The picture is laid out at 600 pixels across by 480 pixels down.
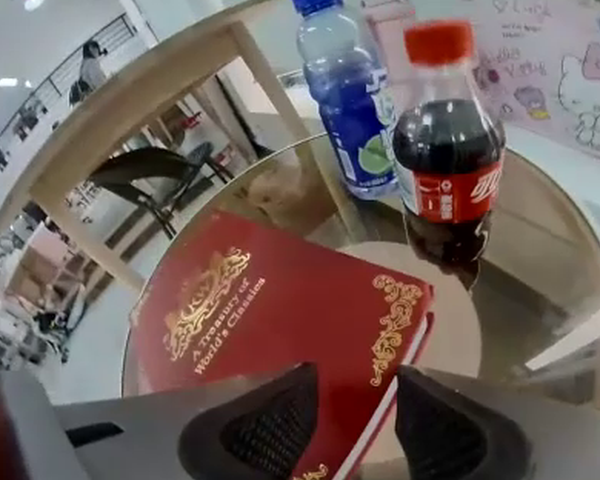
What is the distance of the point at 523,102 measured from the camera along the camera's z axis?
23.8cm

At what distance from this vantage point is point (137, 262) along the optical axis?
172.0cm

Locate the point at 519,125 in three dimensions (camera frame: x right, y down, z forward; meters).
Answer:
(0.375, -0.217, 0.279)

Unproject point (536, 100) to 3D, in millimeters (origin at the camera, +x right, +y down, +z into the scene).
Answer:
(346, -229, 216)

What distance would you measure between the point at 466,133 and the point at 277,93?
59.9 centimetres

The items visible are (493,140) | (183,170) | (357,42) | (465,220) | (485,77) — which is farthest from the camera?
(183,170)

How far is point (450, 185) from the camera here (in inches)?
3.94

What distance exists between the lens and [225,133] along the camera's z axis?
157.8cm

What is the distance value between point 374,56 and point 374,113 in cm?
5.1

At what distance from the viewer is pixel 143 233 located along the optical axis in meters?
1.80

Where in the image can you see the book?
(262, 313)

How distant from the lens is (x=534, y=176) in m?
0.18

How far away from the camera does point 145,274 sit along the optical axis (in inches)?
59.46

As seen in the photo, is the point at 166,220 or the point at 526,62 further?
the point at 166,220

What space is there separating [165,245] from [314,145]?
1.55 meters

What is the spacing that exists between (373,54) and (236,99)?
1.56 meters

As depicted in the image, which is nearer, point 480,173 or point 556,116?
point 480,173

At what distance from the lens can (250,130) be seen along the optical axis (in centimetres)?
162.2
